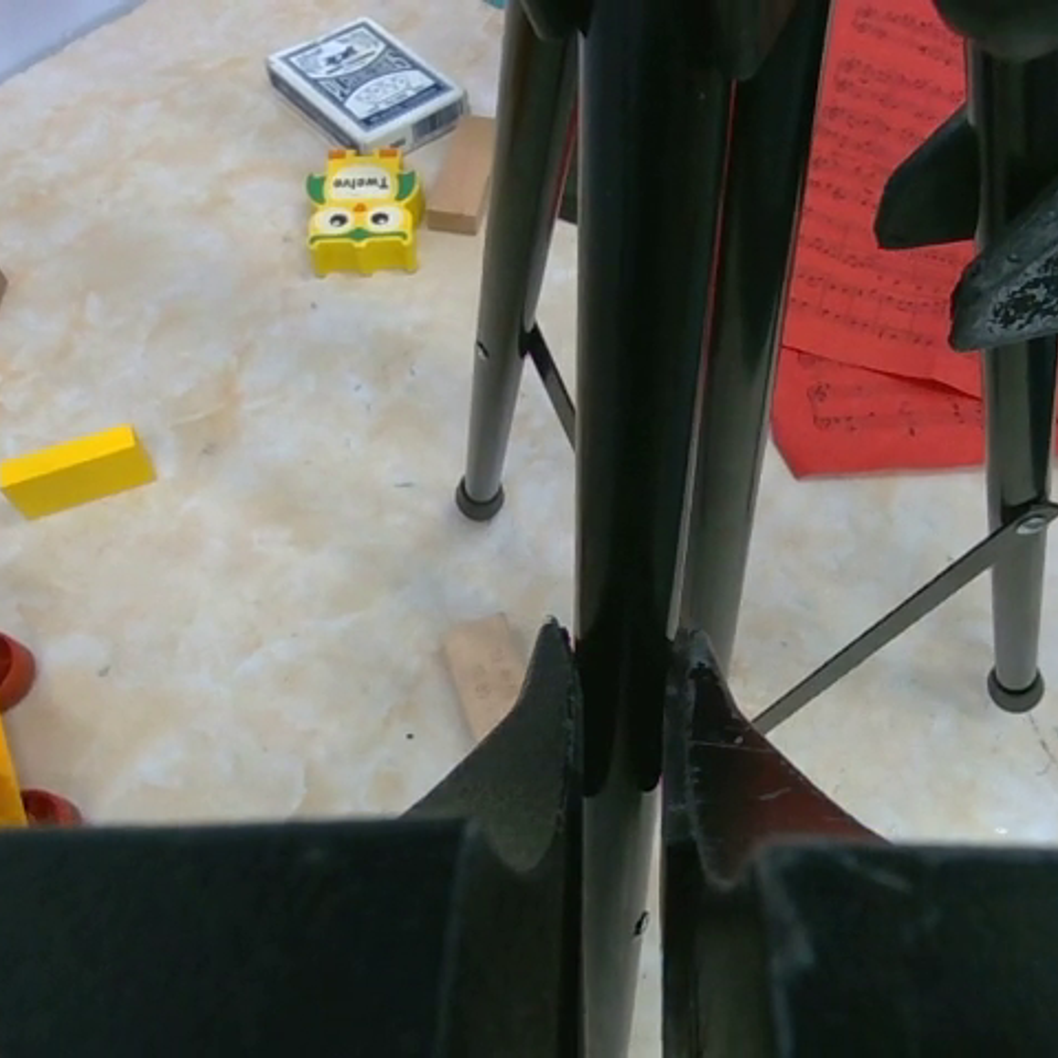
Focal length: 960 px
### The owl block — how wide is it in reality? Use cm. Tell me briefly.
Somewhere near 5.1 centimetres.

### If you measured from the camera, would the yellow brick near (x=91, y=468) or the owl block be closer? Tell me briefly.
Closer: the yellow brick

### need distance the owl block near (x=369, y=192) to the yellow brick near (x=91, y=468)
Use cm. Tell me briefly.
Roughly 18.3 centimetres in a straight line.

